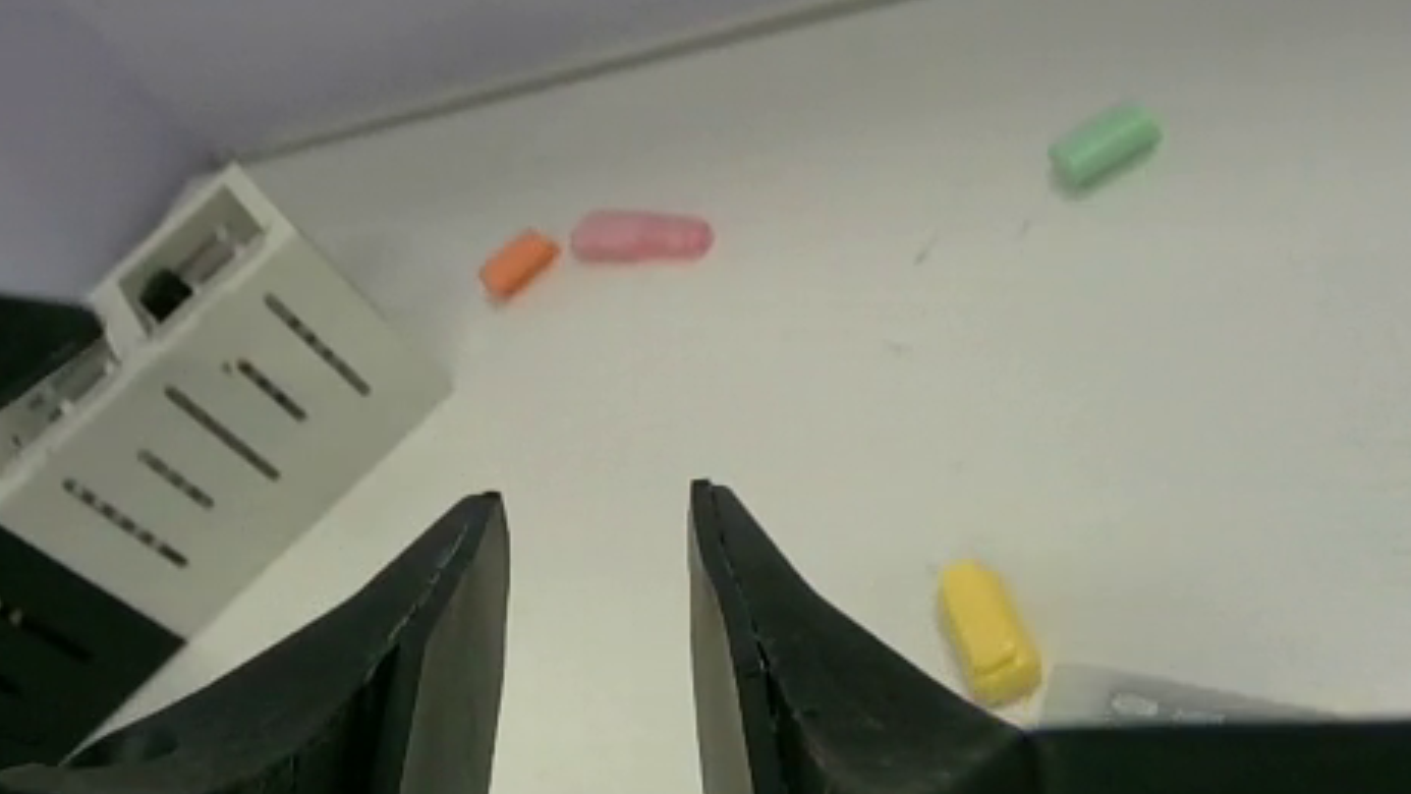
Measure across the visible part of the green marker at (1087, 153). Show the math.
Actual size ≈ 4.3 cm
Edge pixels: (1054, 173), (1149, 118)
Apparent size = sqrt((1149 - 1054)^2 + (173 - 118)^2) = 110 px
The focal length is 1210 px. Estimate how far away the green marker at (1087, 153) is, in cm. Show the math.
Depth = focal length * actual size / apparent size = 1210 * 4.3 / 110 = 47.3 cm
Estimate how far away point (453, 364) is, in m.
0.648
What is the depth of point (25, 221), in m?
0.877
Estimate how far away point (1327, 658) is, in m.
0.354
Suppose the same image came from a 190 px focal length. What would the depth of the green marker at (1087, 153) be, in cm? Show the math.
Depth = focal length * actual size / apparent size = 190 * 4.3 / 110 = 7.4 cm
